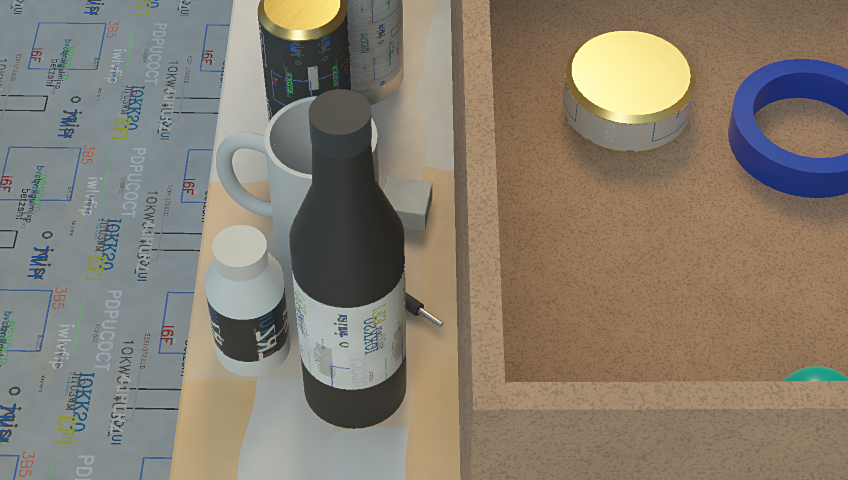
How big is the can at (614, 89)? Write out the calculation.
Real span ≈ 8.3 cm
Edges: (564, 82), (692, 100)
Apparent span = √((692 - 564)² + (100 - 82)²) = 129 px
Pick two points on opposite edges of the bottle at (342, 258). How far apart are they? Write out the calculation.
Real span ≈ 5.8 cm
Edges: (292, 263), (404, 254)
Apparent span = √((404 - 292)² + (263 - 254)²) = 112 px
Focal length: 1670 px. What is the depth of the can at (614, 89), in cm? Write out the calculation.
Depth = focal length × real span / apparent span = 1670 × 8.3 / 129 = 107.4 cm
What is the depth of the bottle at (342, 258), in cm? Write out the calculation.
Depth = focal length × real span / apparent span = 1670 × 5.8 / 112 = 86.5 cm
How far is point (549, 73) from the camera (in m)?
1.134
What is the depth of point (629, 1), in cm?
117.9
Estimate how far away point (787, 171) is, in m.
1.051
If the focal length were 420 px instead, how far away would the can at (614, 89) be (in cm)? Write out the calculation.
Depth = focal length × real span / apparent span = 420 × 8.3 / 129 = 27.0 cm
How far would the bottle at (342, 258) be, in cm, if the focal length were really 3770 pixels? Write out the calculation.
Depth = focal length × real span / apparent span = 3770 × 5.8 / 112 = 195.2 cm
